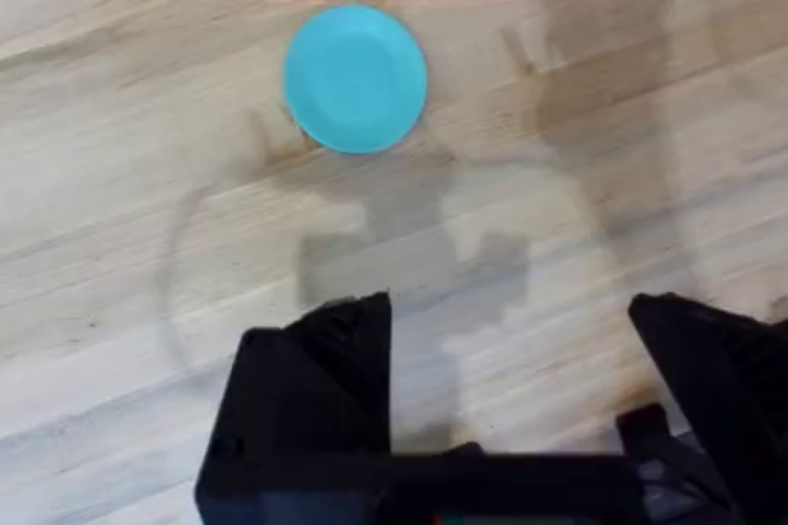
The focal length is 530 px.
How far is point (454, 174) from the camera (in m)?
0.454
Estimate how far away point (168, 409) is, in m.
0.447
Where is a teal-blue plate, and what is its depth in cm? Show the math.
Position in the image: (355, 76)
Endpoints: (283, 80), (426, 80)
Apparent span = 426 - 283 = 143 px
Actual span ≈ 11.5 cm
Distance from the camera = focal length × actual span / apparent span = 530 × 11.5 / 143 = 42.6 cm
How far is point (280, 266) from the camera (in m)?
0.445
